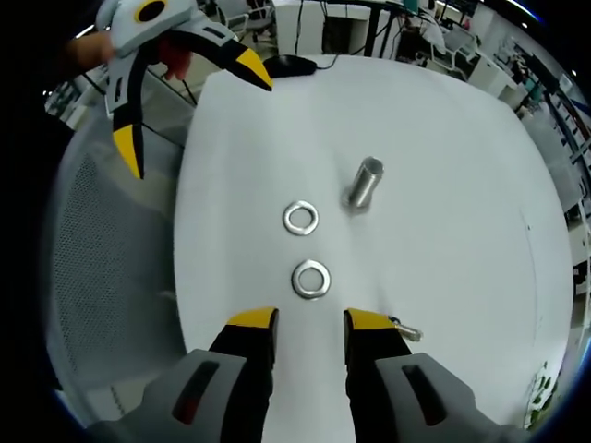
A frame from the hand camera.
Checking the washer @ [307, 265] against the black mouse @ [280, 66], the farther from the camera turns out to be the black mouse.
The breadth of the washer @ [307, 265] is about 3.5 cm.
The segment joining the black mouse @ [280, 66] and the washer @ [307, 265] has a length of 34.3 cm.
